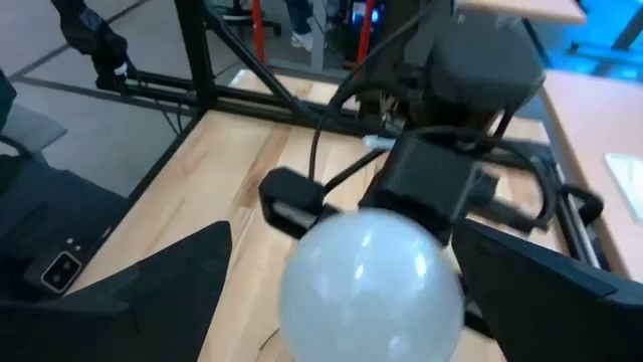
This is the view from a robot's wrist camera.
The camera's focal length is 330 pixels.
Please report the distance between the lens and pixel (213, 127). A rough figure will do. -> 711 mm
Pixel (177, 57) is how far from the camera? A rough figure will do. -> 2468 mm
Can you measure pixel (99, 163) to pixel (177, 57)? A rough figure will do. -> 1139 mm
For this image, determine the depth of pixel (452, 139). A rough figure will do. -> 210 mm
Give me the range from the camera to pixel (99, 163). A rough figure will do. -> 1691 mm
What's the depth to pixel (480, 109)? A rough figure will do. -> 195 mm
